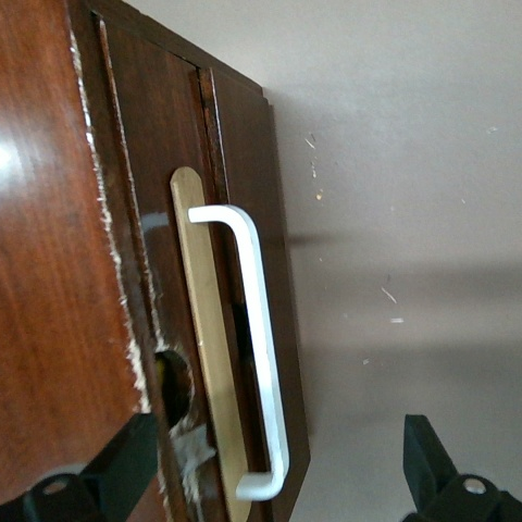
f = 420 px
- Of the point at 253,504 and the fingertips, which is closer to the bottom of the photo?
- The point at 253,504 is closer to the bottom edge than the fingertips.
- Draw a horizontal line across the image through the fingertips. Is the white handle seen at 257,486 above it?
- No.
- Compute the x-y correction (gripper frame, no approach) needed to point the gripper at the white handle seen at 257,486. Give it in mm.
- Move the gripper 18mm to the left and 67mm down.
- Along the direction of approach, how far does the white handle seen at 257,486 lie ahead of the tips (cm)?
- I'd say 6.5cm.
